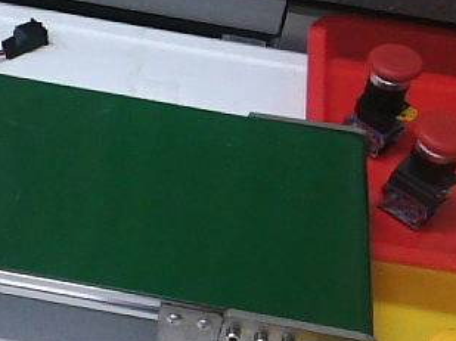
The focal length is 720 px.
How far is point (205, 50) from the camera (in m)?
0.620
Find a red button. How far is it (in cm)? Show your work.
Position in the image: (393, 62)
Opposite edges: (370, 56), (421, 69)
Size in the image = sqrt((421 - 370)^2 + (69 - 56)^2) = 53 px
Actual size ≈ 3.5 cm
Depth = focal length * actual size / size in the image = 720 * 3.5 / 53 = 47.5 cm
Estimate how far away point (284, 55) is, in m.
0.624
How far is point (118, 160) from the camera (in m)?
0.432
